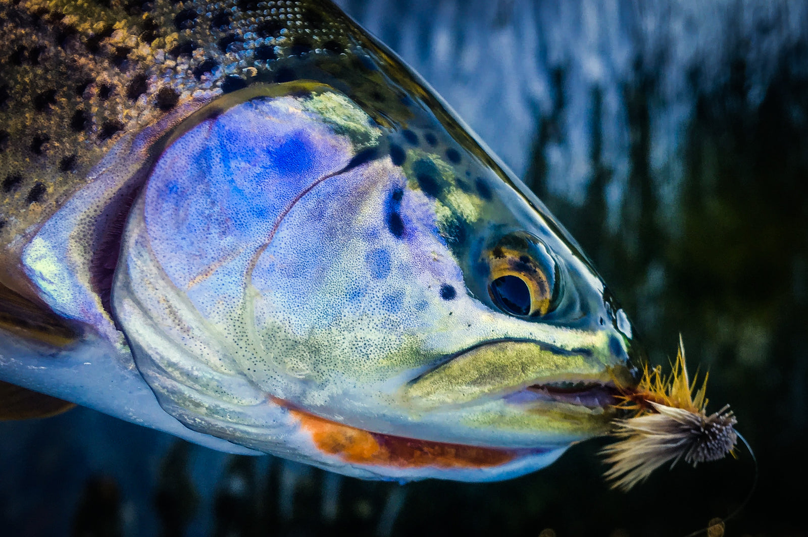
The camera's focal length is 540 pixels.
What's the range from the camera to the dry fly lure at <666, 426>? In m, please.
0.096
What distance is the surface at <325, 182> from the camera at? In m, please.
0.084
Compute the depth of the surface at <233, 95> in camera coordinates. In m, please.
0.087
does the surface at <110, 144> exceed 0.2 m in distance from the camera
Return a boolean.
false
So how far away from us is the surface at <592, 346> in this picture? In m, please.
0.084
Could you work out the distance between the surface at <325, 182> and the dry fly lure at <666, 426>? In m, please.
0.072
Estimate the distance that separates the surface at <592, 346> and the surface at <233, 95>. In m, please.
0.070
